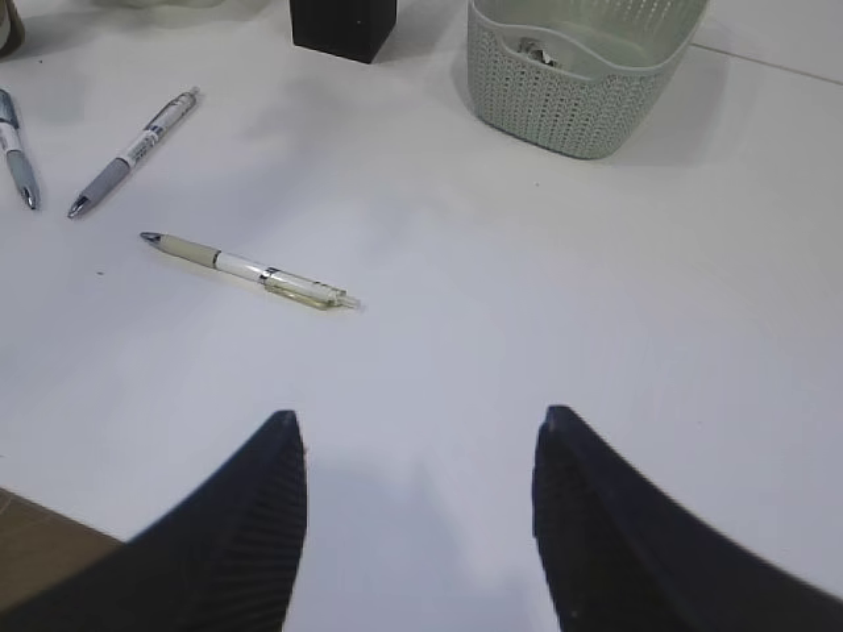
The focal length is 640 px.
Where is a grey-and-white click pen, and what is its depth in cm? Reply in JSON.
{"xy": [318, 295], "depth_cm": 39.7}
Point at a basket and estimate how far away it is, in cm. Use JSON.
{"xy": [567, 73], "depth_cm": 43.4}
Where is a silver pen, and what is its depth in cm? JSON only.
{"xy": [182, 104], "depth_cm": 49.5}
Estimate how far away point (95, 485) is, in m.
0.33
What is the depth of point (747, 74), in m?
0.59
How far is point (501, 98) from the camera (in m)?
0.48
